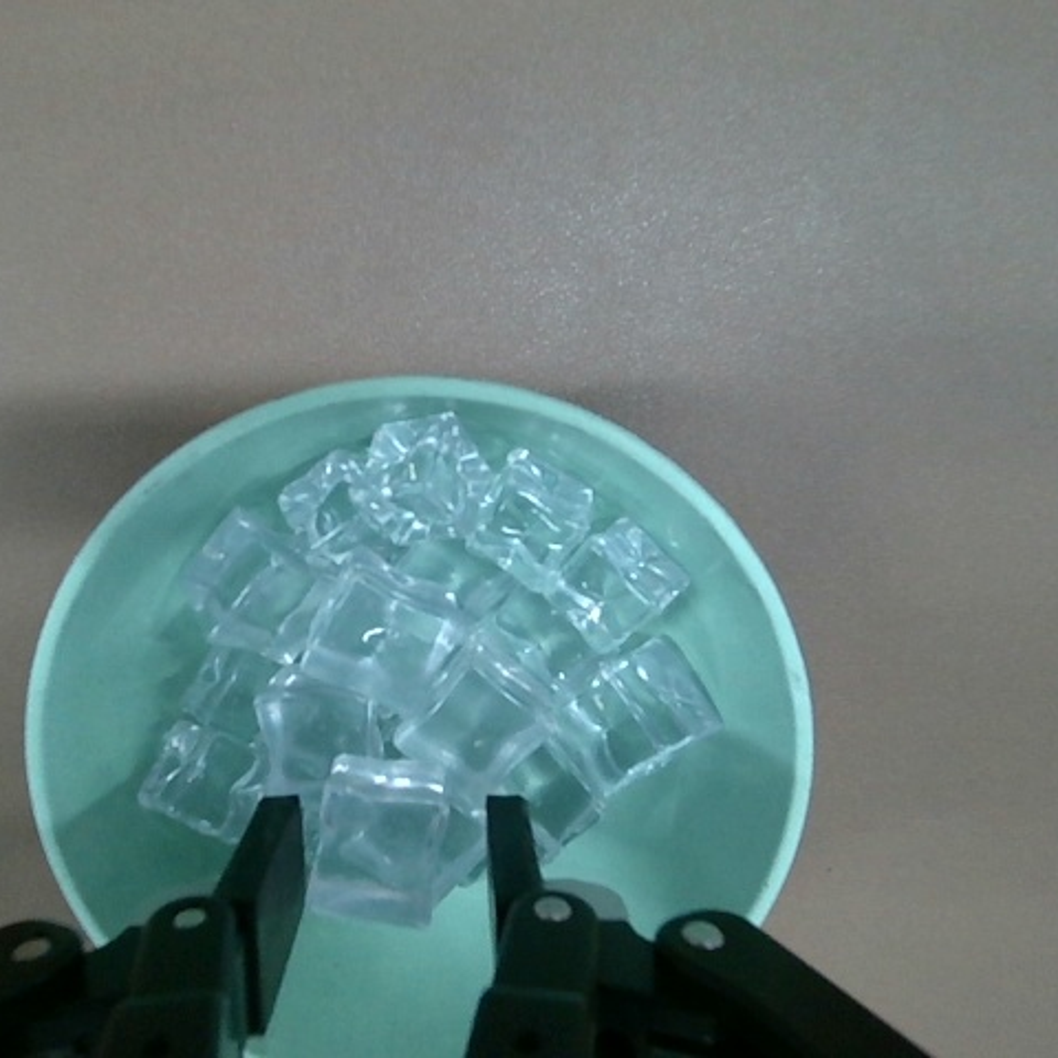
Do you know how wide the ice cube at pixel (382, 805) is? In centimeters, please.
Somewhere near 2.3cm.
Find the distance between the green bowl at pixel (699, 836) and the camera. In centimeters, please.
Maybe 16.4cm.
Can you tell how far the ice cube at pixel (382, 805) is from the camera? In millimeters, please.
Estimated at 158mm.
